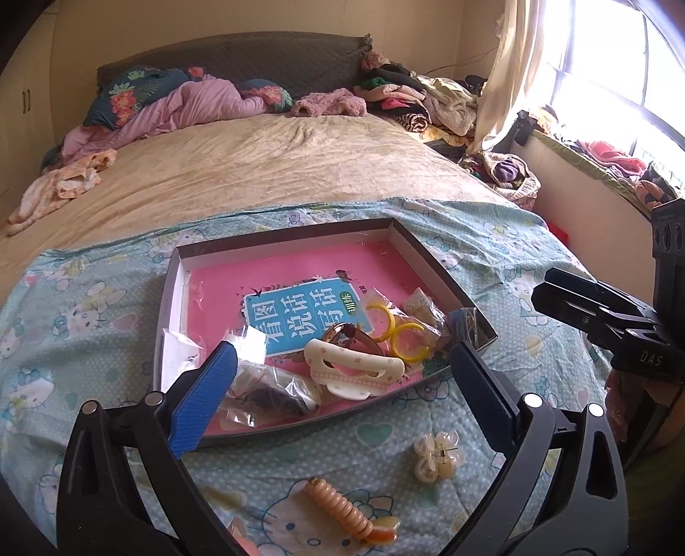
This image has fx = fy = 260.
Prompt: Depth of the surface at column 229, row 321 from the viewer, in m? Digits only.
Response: 0.249

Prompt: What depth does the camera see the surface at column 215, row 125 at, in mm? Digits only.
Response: 1004

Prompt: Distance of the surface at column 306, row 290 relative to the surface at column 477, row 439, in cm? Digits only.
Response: 23.8

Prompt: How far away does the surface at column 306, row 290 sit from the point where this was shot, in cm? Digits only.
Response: 29.2

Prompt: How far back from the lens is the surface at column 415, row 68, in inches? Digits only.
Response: 68.4

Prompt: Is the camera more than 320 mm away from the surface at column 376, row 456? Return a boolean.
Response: False

